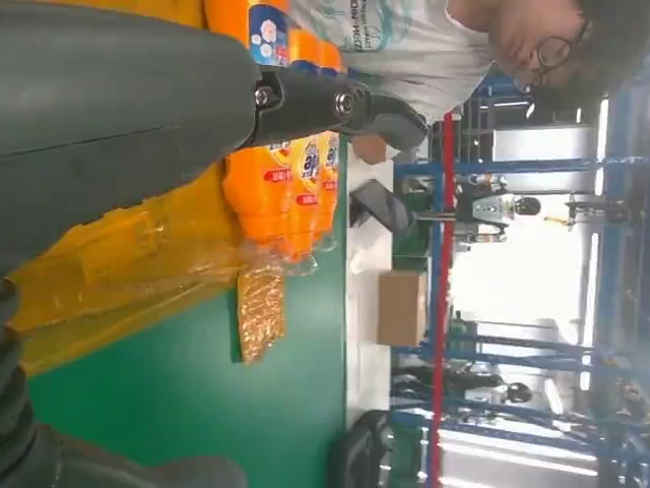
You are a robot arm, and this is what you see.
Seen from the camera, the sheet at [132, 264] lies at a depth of fourteen inches.
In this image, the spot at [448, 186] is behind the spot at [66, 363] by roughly seventy-two inches.
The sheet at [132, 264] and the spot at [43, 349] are four inches apart.
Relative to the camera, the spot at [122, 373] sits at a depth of fourteen inches.
